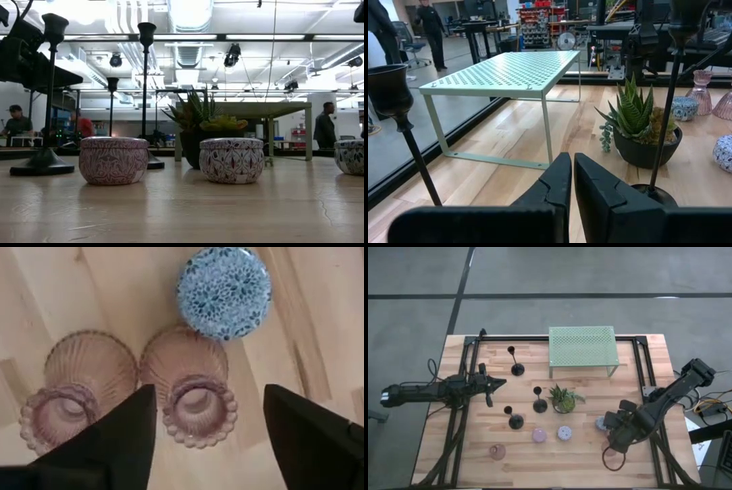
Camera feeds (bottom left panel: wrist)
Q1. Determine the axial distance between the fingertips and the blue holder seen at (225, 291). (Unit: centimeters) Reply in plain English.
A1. Looking down the gripper's axis, the fingertips are behind the blue holder seen at (225, 291) by 10.3 cm.

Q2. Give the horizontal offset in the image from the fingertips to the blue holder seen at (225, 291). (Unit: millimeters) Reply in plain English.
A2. The arm's lateral step to align the jaws with the blue holder seen at (225, 291) is 13 mm to the right.

